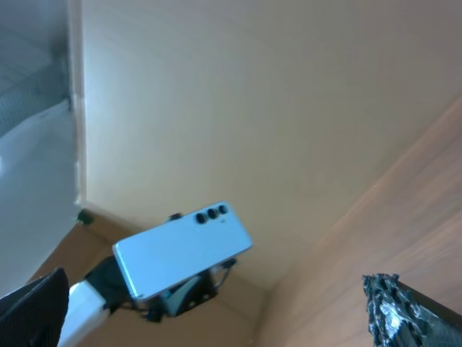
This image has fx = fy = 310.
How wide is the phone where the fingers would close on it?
68 millimetres.

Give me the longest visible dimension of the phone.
144 millimetres.

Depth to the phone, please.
350 millimetres.

